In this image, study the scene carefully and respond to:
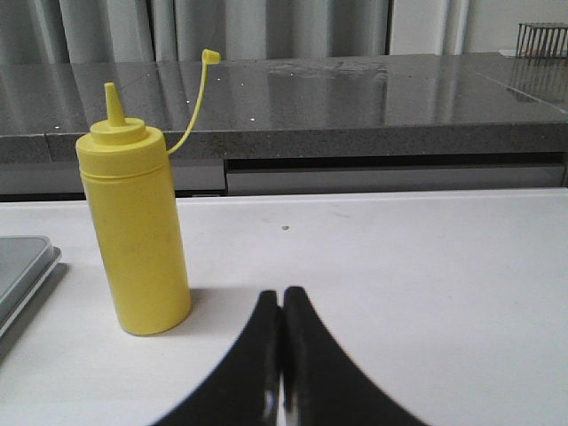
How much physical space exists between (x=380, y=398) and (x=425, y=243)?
0.439 meters

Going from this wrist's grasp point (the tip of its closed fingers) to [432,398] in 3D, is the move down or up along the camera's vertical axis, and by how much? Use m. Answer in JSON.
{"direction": "down", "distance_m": 0.105}

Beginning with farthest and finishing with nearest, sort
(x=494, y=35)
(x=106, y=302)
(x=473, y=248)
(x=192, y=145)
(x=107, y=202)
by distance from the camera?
(x=494, y=35) → (x=192, y=145) → (x=473, y=248) → (x=106, y=302) → (x=107, y=202)

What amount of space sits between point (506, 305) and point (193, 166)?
40.8 centimetres

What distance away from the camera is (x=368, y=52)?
44.55 inches

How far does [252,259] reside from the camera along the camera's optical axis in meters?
0.466

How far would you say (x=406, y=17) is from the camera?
1.082 metres

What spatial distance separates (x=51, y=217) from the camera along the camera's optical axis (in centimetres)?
56.7

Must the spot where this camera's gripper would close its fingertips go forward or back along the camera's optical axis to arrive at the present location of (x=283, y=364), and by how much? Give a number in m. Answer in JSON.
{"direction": "back", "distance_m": 0.025}

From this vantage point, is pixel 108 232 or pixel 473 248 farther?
pixel 473 248

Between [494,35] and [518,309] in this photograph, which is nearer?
[518,309]

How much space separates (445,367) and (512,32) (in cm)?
103.7

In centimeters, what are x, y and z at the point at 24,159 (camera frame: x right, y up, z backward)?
(-33.6, 5.7, -57.7)

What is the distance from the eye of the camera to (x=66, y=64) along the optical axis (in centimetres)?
105.3

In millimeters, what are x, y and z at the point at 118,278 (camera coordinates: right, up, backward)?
(-127, -59, -343)

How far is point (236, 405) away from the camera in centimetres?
6.5

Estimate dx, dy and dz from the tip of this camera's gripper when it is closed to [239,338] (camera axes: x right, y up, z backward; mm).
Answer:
(-11, 5, 29)

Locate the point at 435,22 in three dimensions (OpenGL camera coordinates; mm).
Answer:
(376, 440, -1076)

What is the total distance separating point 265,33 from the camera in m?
1.094

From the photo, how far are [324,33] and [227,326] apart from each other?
907 millimetres

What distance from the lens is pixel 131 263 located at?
335 millimetres

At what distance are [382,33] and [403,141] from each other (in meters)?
0.656

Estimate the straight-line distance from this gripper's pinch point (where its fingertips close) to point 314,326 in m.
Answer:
0.026

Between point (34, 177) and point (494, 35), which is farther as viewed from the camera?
point (494, 35)

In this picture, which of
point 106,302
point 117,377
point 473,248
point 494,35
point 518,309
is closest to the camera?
point 117,377

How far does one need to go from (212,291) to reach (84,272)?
14.2cm

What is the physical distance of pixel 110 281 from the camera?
35.4 cm
